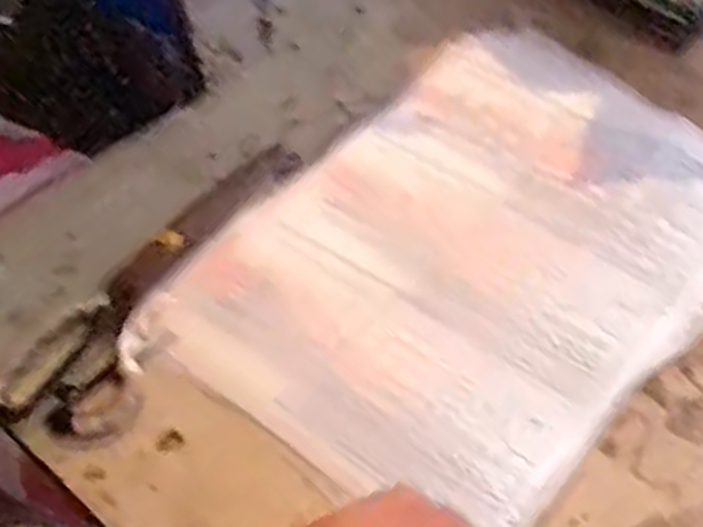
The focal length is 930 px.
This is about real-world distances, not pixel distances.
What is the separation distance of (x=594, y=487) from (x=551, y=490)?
0.026 meters

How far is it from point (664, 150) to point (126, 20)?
938 millimetres

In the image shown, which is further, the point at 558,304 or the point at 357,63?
the point at 357,63

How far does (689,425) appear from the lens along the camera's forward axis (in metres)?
0.506

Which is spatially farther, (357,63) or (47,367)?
(357,63)

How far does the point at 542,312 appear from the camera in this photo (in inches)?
21.84

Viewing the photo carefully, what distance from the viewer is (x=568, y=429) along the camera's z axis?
0.498 metres

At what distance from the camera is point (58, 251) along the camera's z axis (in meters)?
0.621

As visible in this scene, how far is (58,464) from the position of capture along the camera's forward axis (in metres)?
0.500

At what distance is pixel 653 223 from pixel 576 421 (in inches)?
6.59

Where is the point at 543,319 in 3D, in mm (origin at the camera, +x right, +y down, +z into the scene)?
(116, 33, 551)

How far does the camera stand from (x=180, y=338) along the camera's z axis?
0.546 metres

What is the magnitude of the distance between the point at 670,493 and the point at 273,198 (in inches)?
12.00

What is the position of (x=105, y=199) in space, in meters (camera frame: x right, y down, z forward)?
(-0.160, -0.040, 0.640)

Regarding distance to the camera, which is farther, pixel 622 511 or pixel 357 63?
pixel 357 63

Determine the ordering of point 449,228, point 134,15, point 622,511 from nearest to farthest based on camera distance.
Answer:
point 622,511, point 449,228, point 134,15

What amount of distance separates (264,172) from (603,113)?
0.794ft

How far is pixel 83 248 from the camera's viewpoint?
629 millimetres

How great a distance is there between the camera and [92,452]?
0.507 meters

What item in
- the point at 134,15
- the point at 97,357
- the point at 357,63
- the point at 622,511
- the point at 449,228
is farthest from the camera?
the point at 134,15

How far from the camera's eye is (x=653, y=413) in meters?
0.511

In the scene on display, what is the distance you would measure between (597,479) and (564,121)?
274mm

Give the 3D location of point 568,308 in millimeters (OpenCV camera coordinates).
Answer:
(133, 27, 559)
